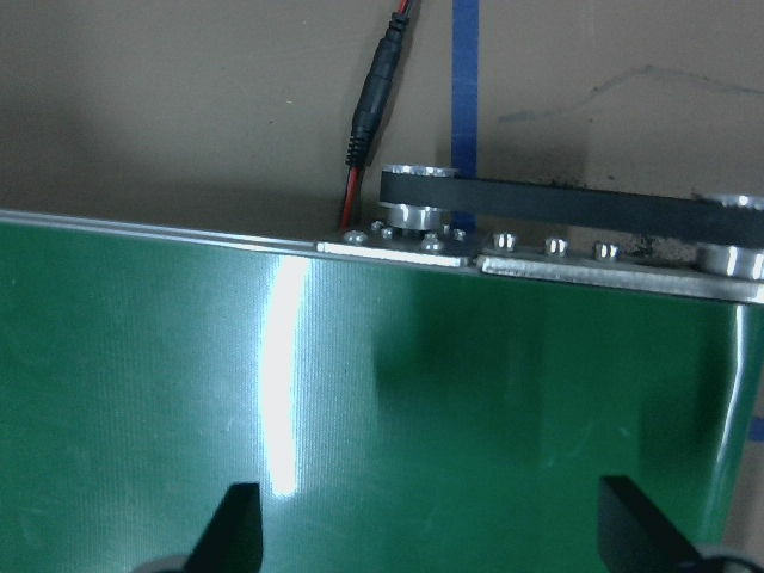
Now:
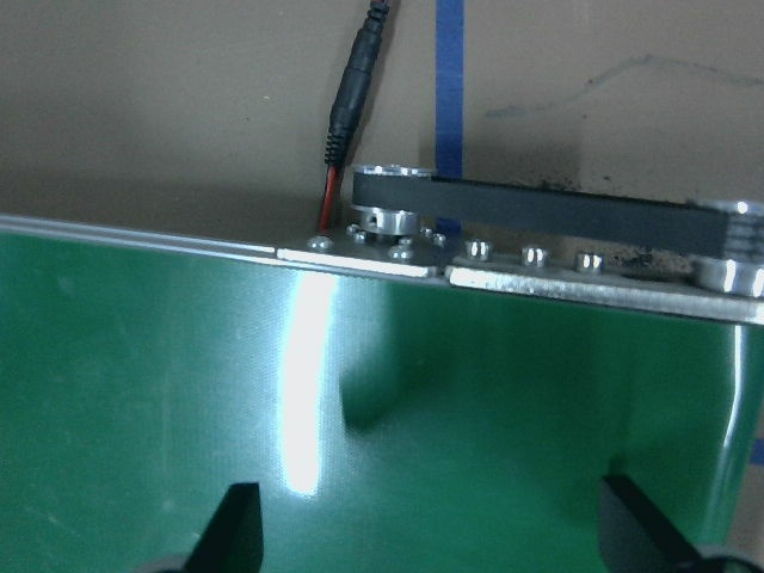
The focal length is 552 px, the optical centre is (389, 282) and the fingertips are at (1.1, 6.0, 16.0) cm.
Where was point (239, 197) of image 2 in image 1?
[259, 196]
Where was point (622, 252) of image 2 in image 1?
[627, 244]
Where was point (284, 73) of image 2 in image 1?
[306, 79]
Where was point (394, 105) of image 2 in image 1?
[412, 110]
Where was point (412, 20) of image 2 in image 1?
[430, 31]
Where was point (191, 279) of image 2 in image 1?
[215, 270]
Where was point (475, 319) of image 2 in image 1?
[501, 303]
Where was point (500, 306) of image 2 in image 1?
[525, 291]
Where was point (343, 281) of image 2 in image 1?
[377, 271]
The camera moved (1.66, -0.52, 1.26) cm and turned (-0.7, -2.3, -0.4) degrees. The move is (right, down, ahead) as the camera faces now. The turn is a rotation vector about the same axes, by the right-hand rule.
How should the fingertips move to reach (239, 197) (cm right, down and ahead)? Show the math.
In image 1: (259, 196)
Lens distortion: small
Corrected for the turn = (259, 196) rotated by (0.7, 2.3, 0.4) degrees = (283, 189)
Parallax in x = 283 − 239 = 44 px
Pixels from centre = 283 − 389 = -106 px
Depth = (focal length × move right − pixels from centre × move ahead) / parallax = (552 × 1.66 − (-106) × 1.26) / 44 = (916.32 − (-133.56)) / 44 = 1049.88 / 44 = 23.9 cm
Right of the camera = (x − centre x) × depth / focal length = (239 − 389) × 23.9 / 552 = -6.5 cm
Down from the camera = (y − centre y) × depth / focal length = (197 − 282) × 23.9 / 552 = -3.7 cm
From the fingertips = (right, down, depth) − fingertips = (-6.5, -3.7, 23.9) − (1.1, 6.0, 16.0) = (-7.6, -9.7, 7.9) cm
Between the fingers? no
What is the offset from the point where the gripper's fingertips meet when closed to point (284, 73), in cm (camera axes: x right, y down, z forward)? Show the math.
In image 1: (306, 79)
Lens distortion: small
Corrected for the turn = (306, 79) rotated by (0.7, 2.3, 0.4) degrees = (330, 72)
Parallax in x = 330 − 284 = 46 px
Pixels from centre = 330 − 389 = -59 px
Depth = (focal length × move right − pixels from centre × move ahead) / parallax = (552 × 1.66 − (-59) × 1.26) / 46 = (916.32 − (-74.34)) / 46 = 990.66 / 46 = 21.5 cm
Right of the camera = (x − centre x) × depth / focal length = (284 − 389) × 21.5 / 552 = -4.1 cm
Down from the camera = (y − centre y) × depth / focal length = (73 − 282) × 21.5 / 552 = -8.1 cm
From the fingertips = (right, down, depth) − fingertips = (-4.1, -8.1, 21.5) − (1.1, 6.0, 16.0) = (-5.2, -14.1, 5.5) cm
Between the fingers? no
